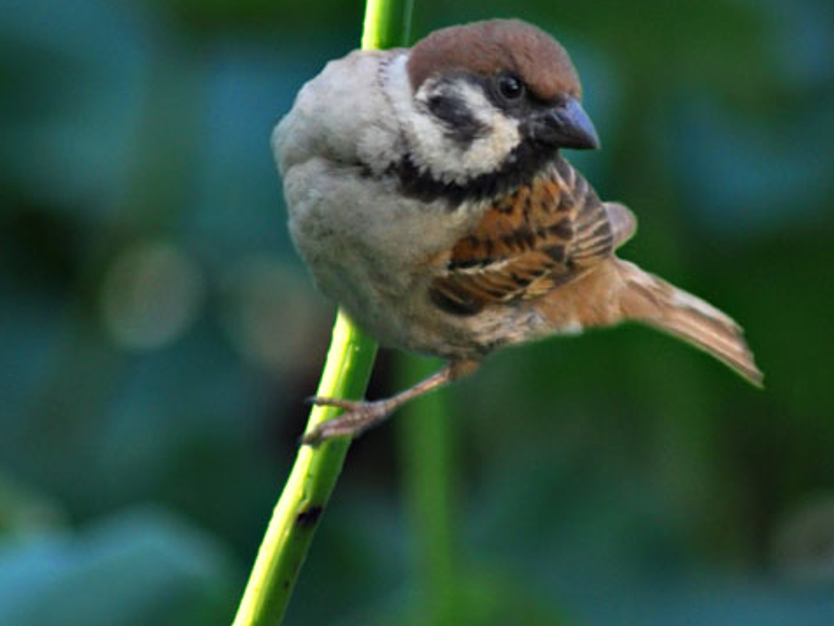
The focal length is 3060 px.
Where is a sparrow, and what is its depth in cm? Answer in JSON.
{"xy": [465, 209], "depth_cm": 54.1}
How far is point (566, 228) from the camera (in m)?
0.546
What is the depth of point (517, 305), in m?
0.549
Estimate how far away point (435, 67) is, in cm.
52.7
